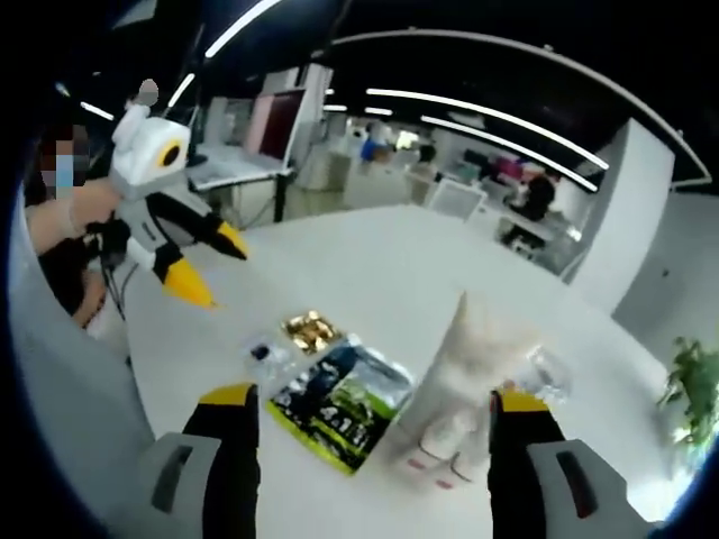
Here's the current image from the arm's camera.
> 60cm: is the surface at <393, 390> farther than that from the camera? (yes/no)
no
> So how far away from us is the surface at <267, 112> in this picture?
56.7cm
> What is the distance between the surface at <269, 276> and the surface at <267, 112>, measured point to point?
57.3cm
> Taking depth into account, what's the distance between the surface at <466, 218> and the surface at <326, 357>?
195.7cm
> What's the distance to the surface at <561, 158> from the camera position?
273.9cm
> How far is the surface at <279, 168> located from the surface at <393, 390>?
59.9cm
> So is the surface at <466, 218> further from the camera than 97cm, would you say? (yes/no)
yes
